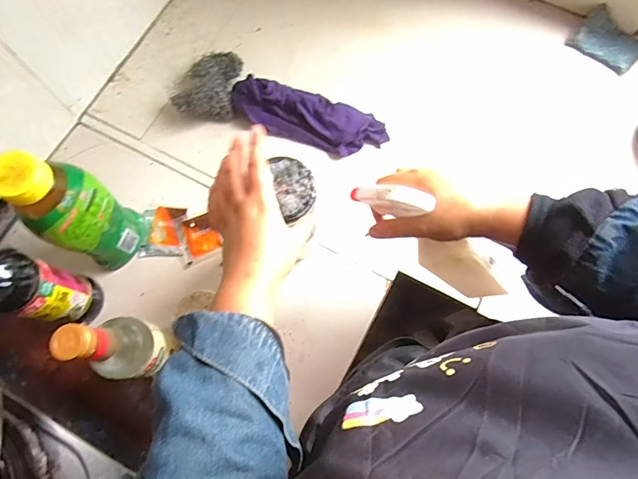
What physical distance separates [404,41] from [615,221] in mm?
542

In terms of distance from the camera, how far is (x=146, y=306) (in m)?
0.616

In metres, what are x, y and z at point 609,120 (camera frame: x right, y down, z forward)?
(0.458, -0.187, 0.669)

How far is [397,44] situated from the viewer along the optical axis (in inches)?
29.58

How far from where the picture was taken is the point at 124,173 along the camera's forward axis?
2.211 ft

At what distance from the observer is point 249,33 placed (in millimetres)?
752

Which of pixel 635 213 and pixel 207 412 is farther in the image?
pixel 635 213

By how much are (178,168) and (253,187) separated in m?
0.327

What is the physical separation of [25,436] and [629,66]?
3.166 ft

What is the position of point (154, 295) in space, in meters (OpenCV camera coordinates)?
(-0.240, 0.081, 0.618)

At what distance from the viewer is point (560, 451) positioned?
175 mm

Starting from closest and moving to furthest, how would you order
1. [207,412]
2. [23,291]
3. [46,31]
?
[207,412], [23,291], [46,31]

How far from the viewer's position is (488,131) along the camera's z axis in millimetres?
763

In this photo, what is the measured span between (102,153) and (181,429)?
1.787 ft

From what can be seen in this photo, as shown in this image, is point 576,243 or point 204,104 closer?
point 576,243

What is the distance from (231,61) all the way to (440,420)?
65.0 cm

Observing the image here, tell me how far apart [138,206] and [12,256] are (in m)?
0.211

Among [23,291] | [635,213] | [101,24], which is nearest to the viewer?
[635,213]

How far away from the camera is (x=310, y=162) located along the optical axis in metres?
0.671

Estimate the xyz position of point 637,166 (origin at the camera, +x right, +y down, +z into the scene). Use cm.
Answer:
(48.0, -10.9, 63.8)

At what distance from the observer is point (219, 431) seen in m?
0.283

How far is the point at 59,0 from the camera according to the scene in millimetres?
595

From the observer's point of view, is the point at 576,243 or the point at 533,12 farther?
the point at 533,12
